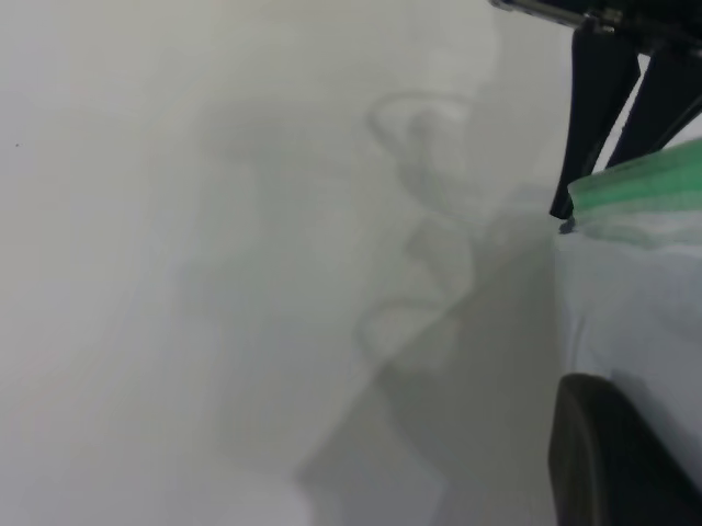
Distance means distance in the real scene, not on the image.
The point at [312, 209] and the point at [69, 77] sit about 15.1 centimeters from each other.
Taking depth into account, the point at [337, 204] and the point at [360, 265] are 3.7 centimeters apart.
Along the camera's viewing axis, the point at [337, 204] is 36.2 centimeters out.
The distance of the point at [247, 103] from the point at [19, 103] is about 11.8 centimeters.
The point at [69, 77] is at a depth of 36.8 centimeters.
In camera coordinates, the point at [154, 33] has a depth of 39.2 centimeters.
